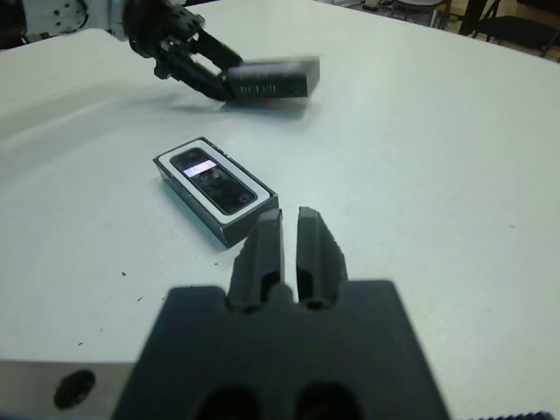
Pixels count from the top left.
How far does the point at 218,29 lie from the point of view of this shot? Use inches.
20.9 in
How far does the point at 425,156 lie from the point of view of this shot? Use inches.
9.8 in
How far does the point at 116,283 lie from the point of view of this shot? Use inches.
6.5 in
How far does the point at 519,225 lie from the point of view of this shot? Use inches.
7.5 in
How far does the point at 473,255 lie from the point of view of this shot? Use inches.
6.9 in
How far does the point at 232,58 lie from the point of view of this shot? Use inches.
12.3 in
